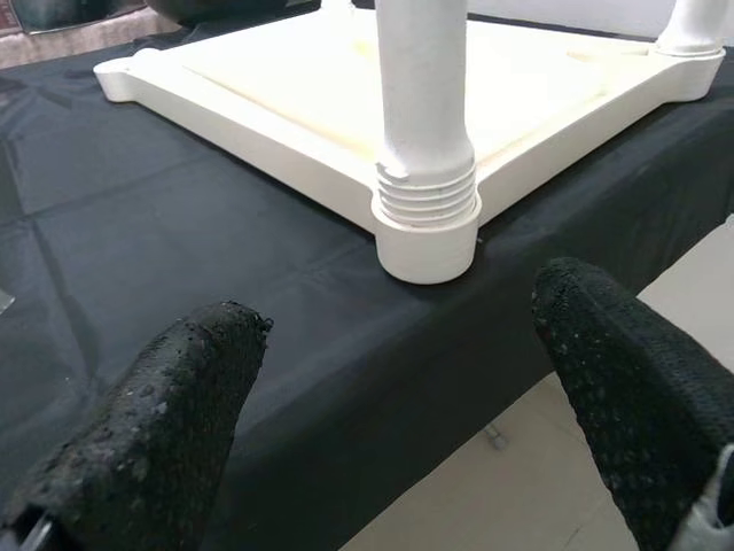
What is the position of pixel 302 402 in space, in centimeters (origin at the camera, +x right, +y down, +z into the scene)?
(-2.7, 5.3, 18.9)

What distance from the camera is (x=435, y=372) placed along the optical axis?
0.723ft

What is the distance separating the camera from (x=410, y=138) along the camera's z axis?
7.32 inches

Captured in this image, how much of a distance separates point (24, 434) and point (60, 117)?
0.403 metres

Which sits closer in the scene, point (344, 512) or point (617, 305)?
point (617, 305)

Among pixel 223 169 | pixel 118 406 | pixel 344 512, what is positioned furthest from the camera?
pixel 223 169

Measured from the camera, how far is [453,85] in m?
0.178

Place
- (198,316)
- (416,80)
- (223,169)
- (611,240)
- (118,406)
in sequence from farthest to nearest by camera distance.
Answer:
(223,169) → (611,240) → (416,80) → (198,316) → (118,406)

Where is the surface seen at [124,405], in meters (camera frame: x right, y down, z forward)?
(-0.032, 0.017, 0.060)

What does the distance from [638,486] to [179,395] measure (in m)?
0.067

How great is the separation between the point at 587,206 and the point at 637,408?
0.218 m

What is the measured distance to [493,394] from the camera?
254mm

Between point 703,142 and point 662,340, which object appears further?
point 703,142

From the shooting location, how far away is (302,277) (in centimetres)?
24.4

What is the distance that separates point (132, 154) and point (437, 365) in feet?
1.038

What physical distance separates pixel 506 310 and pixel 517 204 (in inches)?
2.71

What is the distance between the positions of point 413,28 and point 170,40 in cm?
67.2

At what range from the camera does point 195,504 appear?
0.070 metres

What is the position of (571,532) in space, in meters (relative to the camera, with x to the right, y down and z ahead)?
(0.308, 0.398, 0.708)

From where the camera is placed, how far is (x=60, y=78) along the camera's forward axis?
58.5 centimetres

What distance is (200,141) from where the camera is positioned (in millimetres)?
398

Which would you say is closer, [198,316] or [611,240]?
[198,316]

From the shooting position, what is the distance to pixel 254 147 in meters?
0.337
